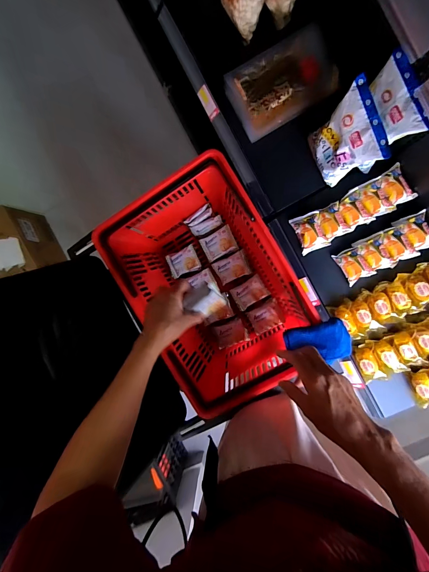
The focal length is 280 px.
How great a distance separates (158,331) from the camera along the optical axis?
461 mm

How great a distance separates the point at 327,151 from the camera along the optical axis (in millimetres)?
723

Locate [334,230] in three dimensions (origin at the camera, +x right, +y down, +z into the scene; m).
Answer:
(0.339, -0.157, 0.802)

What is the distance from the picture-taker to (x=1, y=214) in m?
1.134

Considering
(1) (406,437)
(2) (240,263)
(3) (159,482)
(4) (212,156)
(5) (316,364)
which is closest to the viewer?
(5) (316,364)

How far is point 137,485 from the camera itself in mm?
1108

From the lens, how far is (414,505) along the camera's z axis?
0.995 ft

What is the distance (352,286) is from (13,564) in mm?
866

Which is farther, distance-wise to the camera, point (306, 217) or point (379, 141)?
point (306, 217)

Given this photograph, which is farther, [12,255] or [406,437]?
[406,437]

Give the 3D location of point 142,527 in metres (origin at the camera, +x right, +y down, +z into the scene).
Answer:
(-0.280, 0.942, 1.085)

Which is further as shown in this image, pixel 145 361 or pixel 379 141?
pixel 379 141

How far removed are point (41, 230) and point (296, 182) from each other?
116.6 cm

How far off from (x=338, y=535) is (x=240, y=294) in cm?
56.6

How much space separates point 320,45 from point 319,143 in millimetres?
237

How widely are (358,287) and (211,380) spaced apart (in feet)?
1.689

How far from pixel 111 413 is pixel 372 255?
76.3 cm

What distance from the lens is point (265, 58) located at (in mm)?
730

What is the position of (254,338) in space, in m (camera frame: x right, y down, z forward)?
(0.114, 0.152, 0.811)

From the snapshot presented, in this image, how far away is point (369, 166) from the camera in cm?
79.1

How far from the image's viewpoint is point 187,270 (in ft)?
2.636

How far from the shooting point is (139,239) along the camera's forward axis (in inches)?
29.63

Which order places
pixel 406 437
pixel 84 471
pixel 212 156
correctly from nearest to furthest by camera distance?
pixel 84 471, pixel 212 156, pixel 406 437
